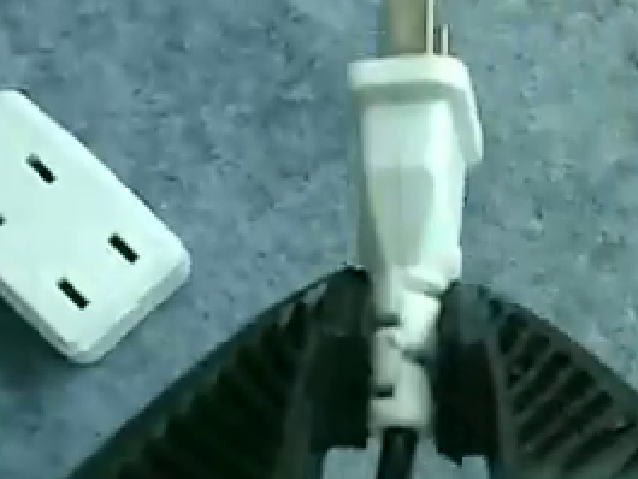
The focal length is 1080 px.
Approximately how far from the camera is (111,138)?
23.5 cm

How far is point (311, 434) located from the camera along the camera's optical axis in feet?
0.37

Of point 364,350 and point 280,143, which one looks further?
point 280,143

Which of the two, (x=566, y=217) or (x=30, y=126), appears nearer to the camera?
(x=30, y=126)

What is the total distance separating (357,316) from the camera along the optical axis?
12.6cm

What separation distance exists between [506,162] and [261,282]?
0.06 metres

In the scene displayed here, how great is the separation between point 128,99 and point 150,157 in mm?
13

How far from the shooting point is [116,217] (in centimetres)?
21.4

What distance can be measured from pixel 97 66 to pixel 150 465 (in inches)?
5.92

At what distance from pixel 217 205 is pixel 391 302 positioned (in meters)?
0.11

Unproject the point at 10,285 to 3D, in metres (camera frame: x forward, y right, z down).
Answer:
(0.211, -0.055, 0.008)

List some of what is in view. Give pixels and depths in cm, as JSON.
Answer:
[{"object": "white two-prong plug", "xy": [417, 148], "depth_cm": 14.0}]

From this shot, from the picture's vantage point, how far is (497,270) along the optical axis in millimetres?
238

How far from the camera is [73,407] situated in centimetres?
22.6

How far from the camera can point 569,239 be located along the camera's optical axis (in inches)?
9.48

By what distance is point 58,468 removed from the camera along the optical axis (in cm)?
22.5

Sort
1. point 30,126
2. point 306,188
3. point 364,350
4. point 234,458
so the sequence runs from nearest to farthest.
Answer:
point 234,458
point 364,350
point 30,126
point 306,188

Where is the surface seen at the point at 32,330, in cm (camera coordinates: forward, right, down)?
(22.7, -5.5, 1.7)
